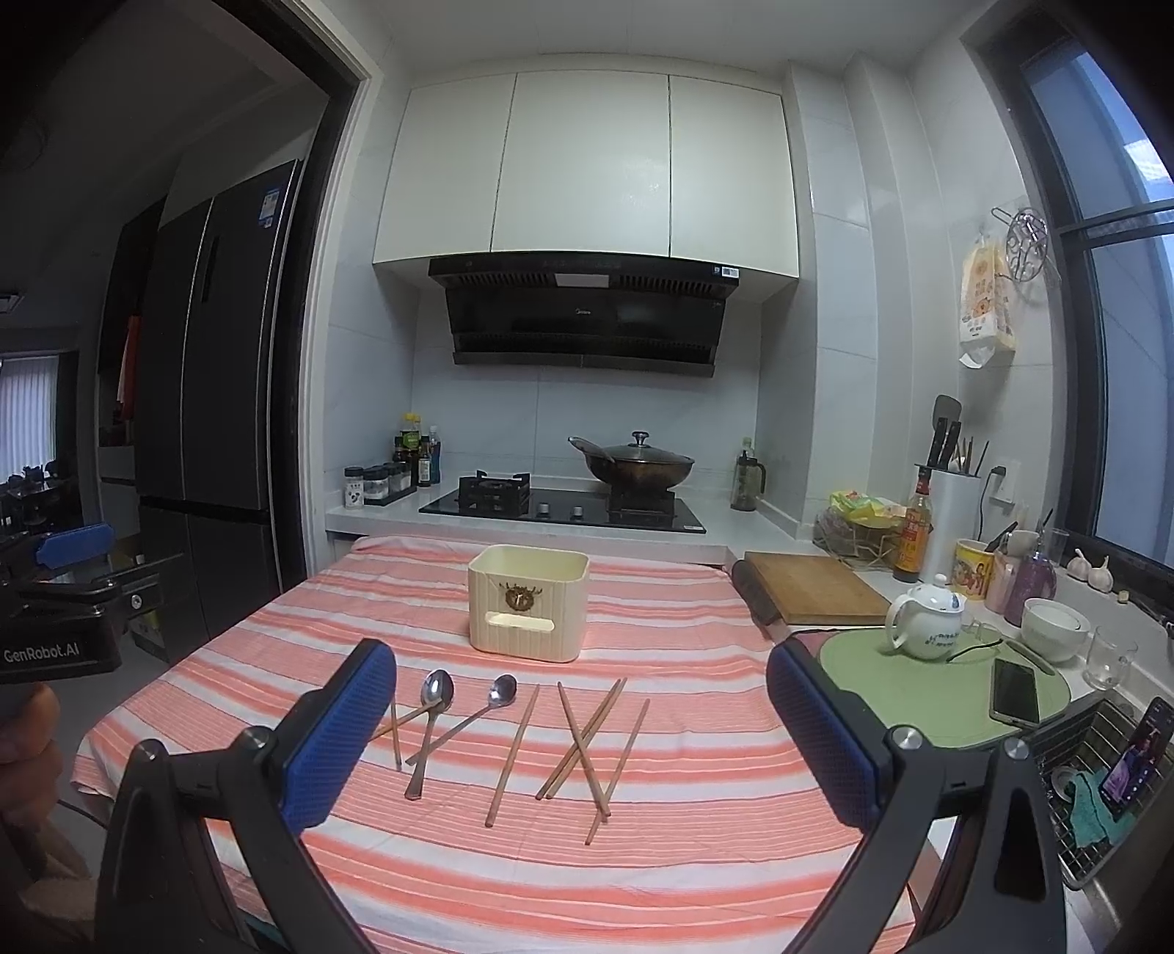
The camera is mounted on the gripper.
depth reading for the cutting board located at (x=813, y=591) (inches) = 27.2
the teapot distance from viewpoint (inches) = 17.3
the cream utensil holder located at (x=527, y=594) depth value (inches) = 23.3
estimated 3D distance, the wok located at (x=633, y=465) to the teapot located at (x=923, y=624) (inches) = 33.1
